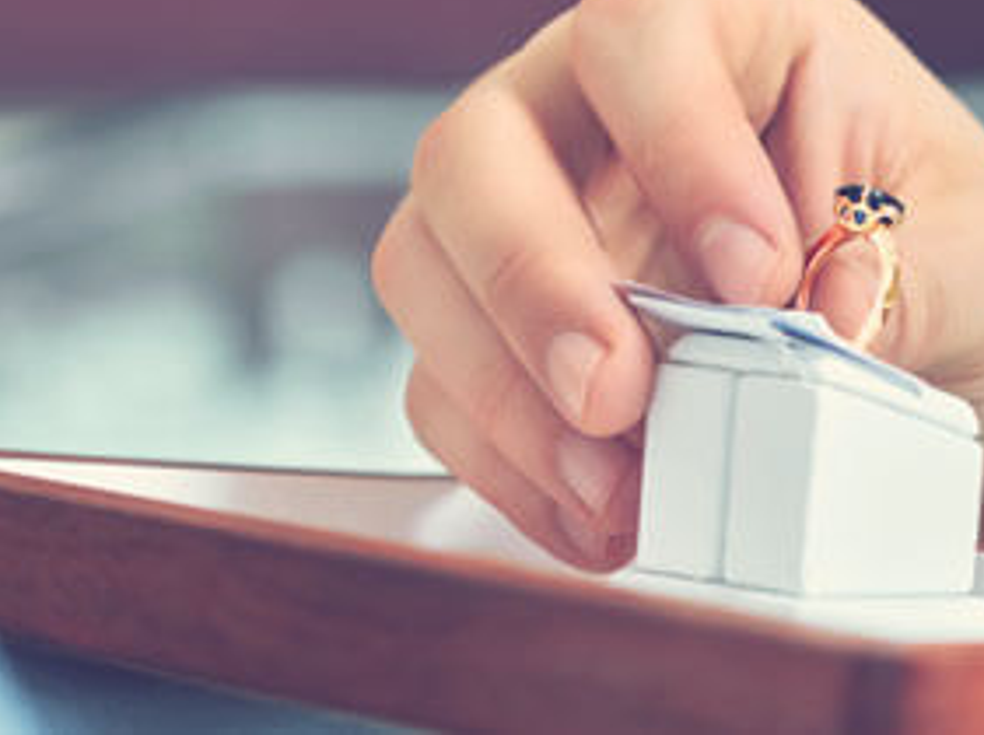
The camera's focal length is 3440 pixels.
front-most of the white ring box at pixel [807, 474], the gold ring at pixel [877, 232] ... the white ring box
